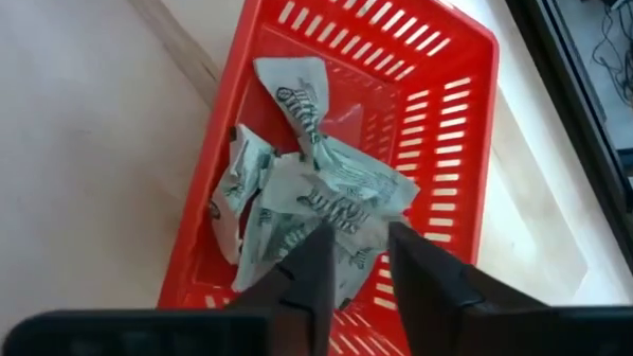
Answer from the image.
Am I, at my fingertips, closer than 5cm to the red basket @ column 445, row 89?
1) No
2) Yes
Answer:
1
